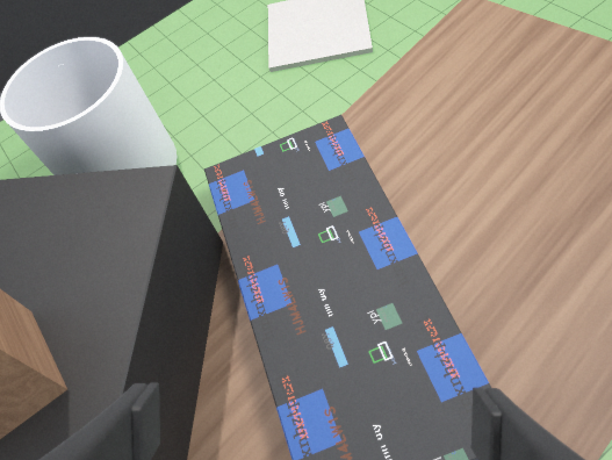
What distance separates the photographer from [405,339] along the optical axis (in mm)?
286

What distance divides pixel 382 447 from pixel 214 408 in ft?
0.315

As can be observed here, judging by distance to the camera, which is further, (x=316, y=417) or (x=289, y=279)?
(x=289, y=279)

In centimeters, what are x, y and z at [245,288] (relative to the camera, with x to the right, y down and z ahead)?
(-3.4, 3.3, 32.0)

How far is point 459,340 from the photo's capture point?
28.1 cm

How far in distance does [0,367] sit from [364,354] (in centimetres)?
16.0

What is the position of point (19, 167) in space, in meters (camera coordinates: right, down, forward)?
(-0.225, -0.049, 0.447)

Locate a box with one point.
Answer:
[345,318]

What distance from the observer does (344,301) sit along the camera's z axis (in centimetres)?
30.4

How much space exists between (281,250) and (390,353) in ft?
0.284

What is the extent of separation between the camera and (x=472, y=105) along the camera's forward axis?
15.27 inches

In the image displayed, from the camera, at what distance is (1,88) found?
1847 mm

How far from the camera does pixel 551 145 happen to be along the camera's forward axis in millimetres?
358

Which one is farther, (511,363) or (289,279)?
(289,279)

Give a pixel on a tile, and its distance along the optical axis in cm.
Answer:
(317, 29), 45.9 cm

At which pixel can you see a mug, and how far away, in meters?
(99, 129), 0.342 meters

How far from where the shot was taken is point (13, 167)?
44.9 cm

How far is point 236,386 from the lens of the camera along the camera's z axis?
1.028ft

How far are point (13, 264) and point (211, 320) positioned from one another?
0.364 feet
